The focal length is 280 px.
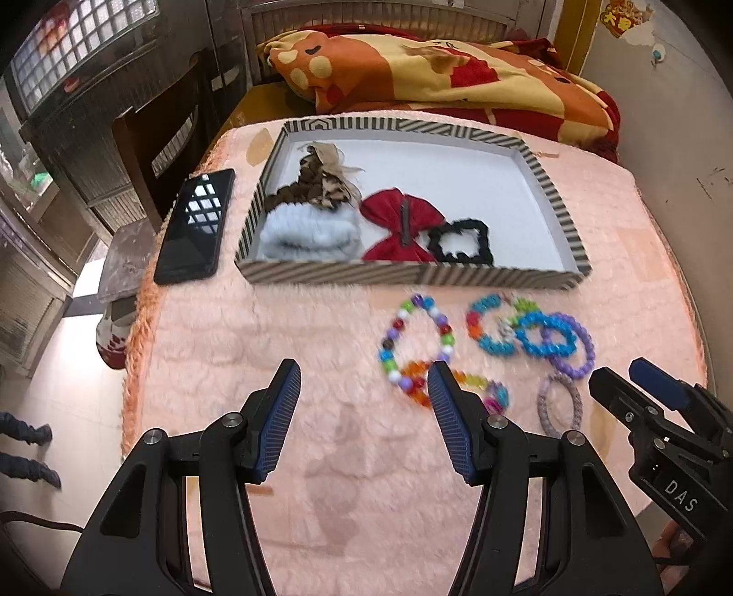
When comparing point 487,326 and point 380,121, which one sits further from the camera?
point 380,121

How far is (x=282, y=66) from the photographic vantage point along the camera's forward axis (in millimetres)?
285

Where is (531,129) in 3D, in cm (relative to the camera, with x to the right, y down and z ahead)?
(27.9, -28.2, 34.3)

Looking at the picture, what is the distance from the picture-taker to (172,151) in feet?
1.19

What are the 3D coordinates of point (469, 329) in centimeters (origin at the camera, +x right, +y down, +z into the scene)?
(8.7, 2.4, 21.7)

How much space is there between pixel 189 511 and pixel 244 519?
18.9cm

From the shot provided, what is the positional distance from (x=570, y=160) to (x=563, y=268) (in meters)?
0.26

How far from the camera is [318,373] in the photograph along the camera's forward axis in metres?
0.20

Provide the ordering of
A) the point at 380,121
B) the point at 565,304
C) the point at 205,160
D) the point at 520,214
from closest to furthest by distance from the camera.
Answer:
the point at 565,304, the point at 520,214, the point at 380,121, the point at 205,160

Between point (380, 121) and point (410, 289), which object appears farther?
point (380, 121)

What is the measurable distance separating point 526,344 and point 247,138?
407 millimetres

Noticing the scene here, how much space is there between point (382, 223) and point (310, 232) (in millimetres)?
74

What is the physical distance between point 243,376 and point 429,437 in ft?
0.48

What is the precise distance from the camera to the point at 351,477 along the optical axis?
16.8 cm

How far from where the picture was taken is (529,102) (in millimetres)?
297

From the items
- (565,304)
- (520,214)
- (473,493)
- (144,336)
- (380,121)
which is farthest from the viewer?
(380,121)

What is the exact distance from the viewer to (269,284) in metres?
0.23

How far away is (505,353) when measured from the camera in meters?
0.20

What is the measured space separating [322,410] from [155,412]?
0.483 feet

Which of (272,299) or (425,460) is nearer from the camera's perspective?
(425,460)

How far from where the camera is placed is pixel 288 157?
1.019 ft

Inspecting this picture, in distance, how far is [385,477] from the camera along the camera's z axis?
16.8cm

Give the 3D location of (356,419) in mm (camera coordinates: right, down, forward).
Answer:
(-5, 84, 188)
